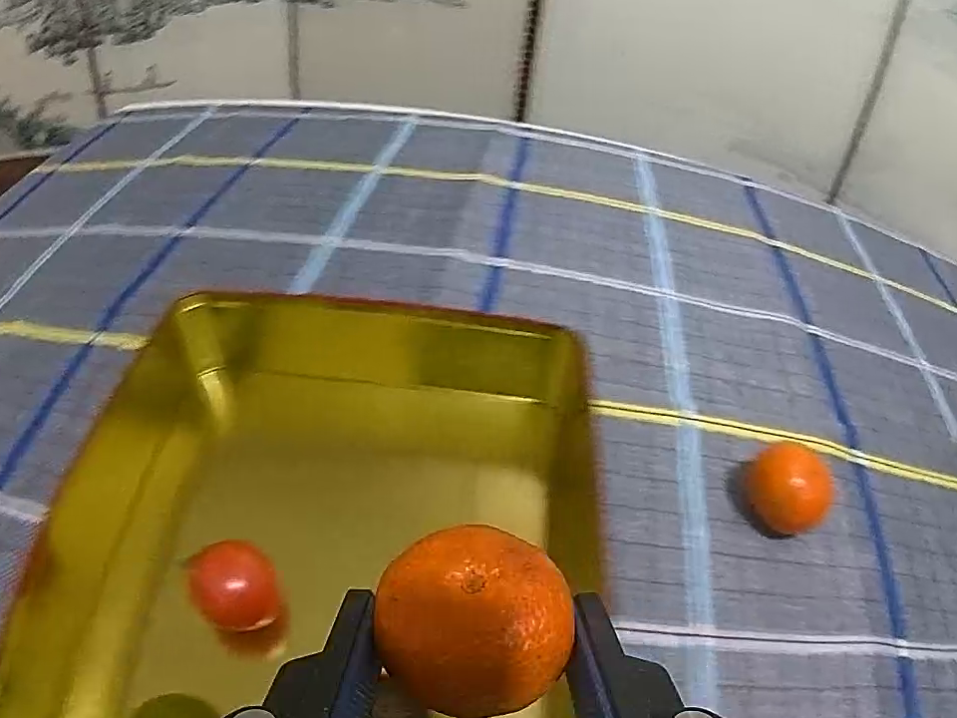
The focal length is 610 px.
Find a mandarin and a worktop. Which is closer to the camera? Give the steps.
Mandarin: at (473, 621), depth: about 10.2 cm
Worktop: at (767, 270), depth: about 39.0 cm
Compare the depths: 10.2 < 39.0
Closer: mandarin
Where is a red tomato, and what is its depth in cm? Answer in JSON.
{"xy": [232, 586], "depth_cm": 18.4}
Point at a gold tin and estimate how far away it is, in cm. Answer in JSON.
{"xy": [308, 411], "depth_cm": 26.5}
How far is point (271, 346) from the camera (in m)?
0.26
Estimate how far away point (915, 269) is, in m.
0.45
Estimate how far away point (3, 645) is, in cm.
13.7
